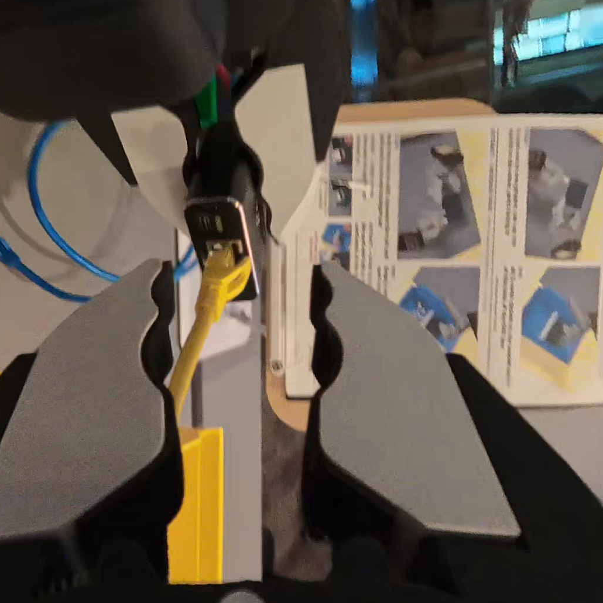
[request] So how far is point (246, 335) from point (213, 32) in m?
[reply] approximately 0.636 metres
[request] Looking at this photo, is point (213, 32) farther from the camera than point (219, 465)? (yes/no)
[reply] no
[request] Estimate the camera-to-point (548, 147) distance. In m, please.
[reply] approximately 0.478 metres
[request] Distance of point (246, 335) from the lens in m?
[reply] approximately 0.696 metres
